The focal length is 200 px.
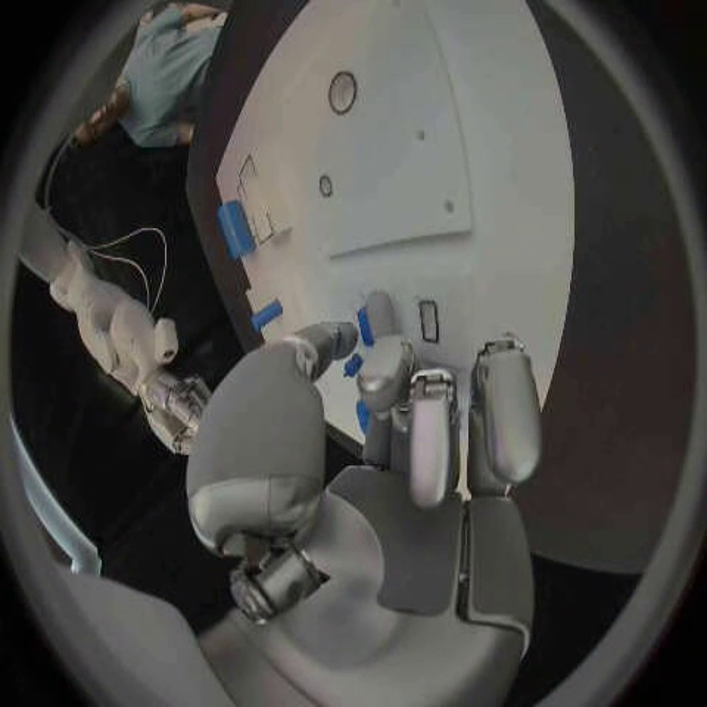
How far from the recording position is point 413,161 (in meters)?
0.079

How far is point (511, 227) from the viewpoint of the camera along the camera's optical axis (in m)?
0.070

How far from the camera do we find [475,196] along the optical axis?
75 millimetres

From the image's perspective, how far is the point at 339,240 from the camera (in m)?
0.132

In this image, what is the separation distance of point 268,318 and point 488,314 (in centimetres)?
21.2

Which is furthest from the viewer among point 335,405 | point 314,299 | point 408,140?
point 335,405

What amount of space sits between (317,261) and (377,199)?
3.07 inches

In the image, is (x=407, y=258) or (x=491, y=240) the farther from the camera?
(x=407, y=258)

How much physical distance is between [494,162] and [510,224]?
2.5 centimetres

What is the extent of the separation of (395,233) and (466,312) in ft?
0.175

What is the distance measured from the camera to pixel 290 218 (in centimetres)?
16.1

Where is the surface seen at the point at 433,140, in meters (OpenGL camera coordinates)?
(0.037, 0.081, -0.069)

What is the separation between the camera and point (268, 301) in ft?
0.824

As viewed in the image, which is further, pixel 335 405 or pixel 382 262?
pixel 335 405

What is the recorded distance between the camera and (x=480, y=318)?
101mm

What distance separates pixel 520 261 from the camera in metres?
0.074

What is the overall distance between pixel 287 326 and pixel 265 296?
5.3cm

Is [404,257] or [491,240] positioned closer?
[491,240]

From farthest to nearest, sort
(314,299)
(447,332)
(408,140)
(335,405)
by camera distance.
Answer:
(335,405) > (314,299) > (447,332) > (408,140)

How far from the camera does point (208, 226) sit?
0.326 meters

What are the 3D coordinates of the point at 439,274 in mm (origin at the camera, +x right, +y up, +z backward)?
(47, 36, -101)

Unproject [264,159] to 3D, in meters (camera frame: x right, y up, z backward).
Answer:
(-0.080, 0.139, -0.134)
